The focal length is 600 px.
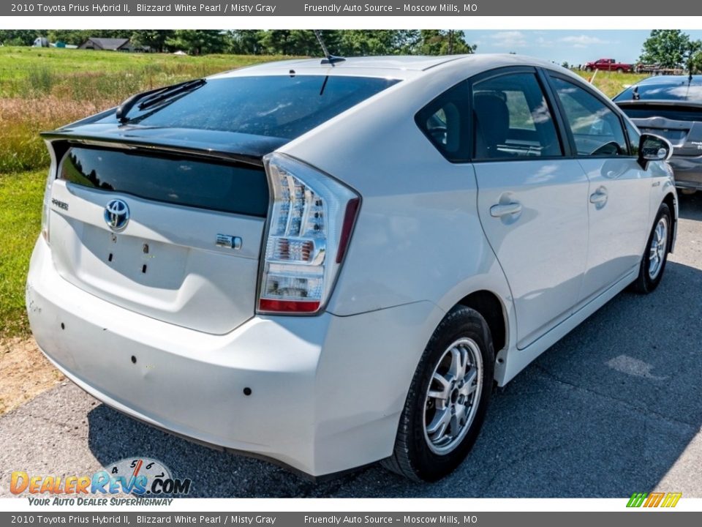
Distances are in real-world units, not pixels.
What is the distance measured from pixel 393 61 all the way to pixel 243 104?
818 millimetres

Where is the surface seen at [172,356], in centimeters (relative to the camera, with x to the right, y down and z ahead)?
(-60, 31, 200)

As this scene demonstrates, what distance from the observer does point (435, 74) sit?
2545 mm

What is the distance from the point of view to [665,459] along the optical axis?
276 centimetres

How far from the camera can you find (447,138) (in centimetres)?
244

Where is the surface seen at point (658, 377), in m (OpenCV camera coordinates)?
(1.82, 0.67, 3.53)

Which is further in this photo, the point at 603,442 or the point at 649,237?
the point at 649,237

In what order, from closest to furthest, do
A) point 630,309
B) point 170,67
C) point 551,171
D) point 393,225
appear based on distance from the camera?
point 393,225, point 551,171, point 630,309, point 170,67

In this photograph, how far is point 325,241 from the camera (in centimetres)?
190

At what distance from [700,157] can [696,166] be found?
0.37ft

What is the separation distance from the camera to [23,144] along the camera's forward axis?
8.60 m

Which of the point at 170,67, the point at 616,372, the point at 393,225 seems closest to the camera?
the point at 393,225

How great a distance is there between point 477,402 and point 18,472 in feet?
6.70

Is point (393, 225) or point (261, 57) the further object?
point (261, 57)

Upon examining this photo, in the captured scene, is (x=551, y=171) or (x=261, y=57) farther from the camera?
(x=261, y=57)

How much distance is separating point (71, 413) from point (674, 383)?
3323 millimetres

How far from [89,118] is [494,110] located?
1.95 meters

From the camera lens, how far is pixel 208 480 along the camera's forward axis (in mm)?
2555

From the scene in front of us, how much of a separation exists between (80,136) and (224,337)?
43.6 inches

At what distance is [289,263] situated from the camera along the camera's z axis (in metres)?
1.91

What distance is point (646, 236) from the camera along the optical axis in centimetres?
445

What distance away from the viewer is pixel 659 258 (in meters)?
4.94

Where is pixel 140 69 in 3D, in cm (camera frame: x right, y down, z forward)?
(-688, -633, 1955)
